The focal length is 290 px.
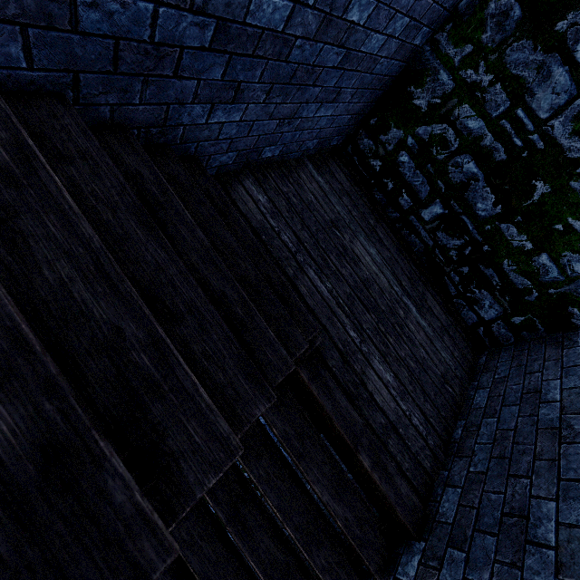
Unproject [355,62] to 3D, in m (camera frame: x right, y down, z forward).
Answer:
(0.66, -2.29, 2.91)

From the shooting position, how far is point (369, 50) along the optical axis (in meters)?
2.88

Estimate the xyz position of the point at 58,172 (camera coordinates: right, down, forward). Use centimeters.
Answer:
(-107, -54, 134)

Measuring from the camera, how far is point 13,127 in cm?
113

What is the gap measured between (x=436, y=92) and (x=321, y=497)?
4678mm

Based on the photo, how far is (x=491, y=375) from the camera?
13.0 ft

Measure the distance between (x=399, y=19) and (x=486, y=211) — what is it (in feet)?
7.98

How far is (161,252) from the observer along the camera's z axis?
1447mm

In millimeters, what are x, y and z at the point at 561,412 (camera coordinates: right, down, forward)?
(2660, 1203, 2842)

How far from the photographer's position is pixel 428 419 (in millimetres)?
3367

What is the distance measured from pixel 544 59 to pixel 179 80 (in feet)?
11.9

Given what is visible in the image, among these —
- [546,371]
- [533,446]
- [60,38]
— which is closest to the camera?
[60,38]

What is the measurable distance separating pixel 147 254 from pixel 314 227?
2523mm

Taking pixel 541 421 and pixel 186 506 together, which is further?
pixel 541 421

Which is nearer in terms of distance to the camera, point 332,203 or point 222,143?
point 222,143

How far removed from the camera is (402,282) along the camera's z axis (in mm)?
4207

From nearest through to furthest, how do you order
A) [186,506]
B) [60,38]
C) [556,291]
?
[186,506] < [60,38] < [556,291]

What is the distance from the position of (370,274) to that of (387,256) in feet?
2.00

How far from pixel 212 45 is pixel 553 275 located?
444 cm

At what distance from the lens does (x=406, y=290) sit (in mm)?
4168

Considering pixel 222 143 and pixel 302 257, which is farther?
pixel 302 257

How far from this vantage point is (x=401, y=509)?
2613mm

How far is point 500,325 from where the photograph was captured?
4.31m
